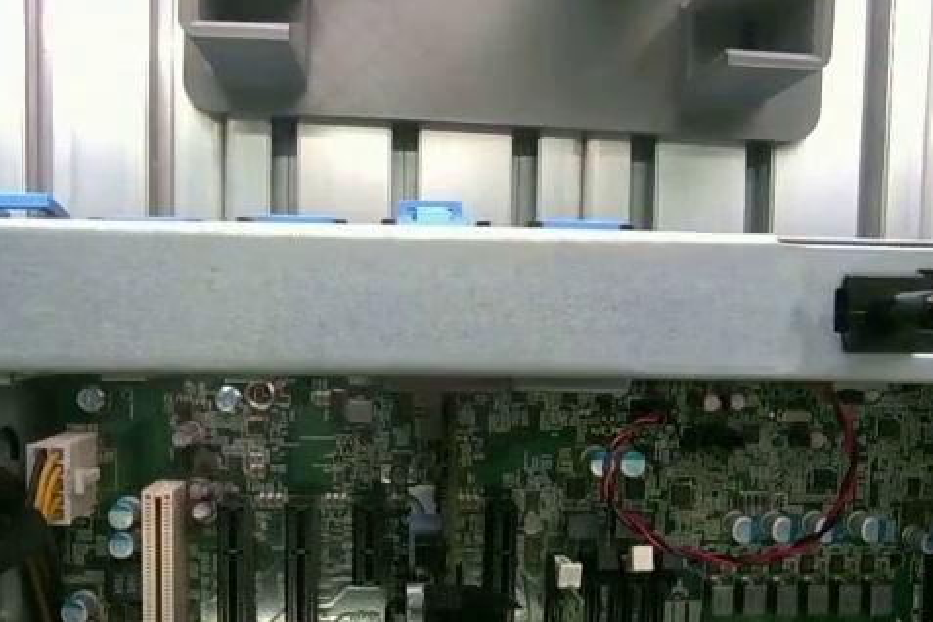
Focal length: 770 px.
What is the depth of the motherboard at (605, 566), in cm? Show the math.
True size ≈ 27.5 cm
Opposite edges: (59, 556), (923, 573)
Size in the image = √((923 - 59)² + (573 - 556)²) = 864 px
Depth = focal length · true size / size in the image = 770 · 27.5 / 864 = 24.5 cm
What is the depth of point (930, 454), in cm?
24.7
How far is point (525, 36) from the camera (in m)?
0.25
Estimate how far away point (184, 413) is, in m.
0.24
